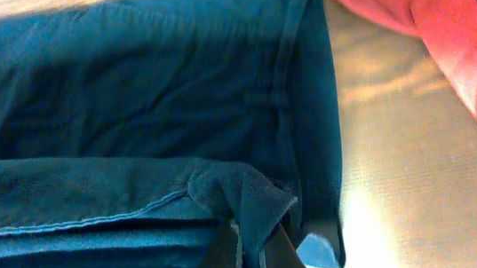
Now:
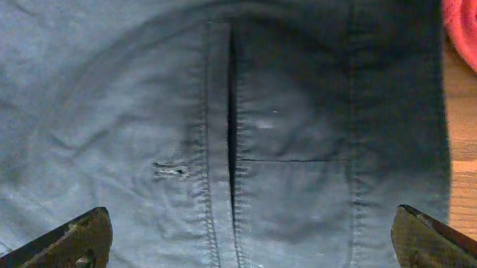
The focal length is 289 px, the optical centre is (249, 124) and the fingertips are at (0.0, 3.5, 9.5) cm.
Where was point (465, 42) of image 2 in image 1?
[351, 2]
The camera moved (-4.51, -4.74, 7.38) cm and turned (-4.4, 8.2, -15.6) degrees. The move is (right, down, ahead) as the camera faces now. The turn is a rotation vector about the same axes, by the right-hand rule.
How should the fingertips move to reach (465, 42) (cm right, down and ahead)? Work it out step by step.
Same point in image 1: (351, 2)
Lens distortion: small
With the camera's turn undone = (351, 2) rotated by (4.4, -8.2, 15.6) degrees = (340, 8)
Parallax in x = 340 - 465 = -125 px
Pixels from centre = 340 - 249 = 91 px
Depth = (focal length × move right - pixels from centre × move ahead) / parallax = (289 × (-4.51) - 91 × 7.38) / (-125) = (-1303.39 - 671.58) / (-125) = -1974.97 / (-125) = 15.8 cm
Right of the camera = (x - centre x) × depth / focal length = (465 - 249) × 15.8 / 289 = 11.8 cm
Down from the camera = (y - centre y) × depth / focal length = (42 - 124) × 15.8 / 289 = -4.5 cm
Offset = (right, down, depth) - fingertips = (11.8, -4.5, 15.8) - (0.0, 3.5, 9.5) = (11.8, -8.0, 6.3) cm
Between the fingers? no
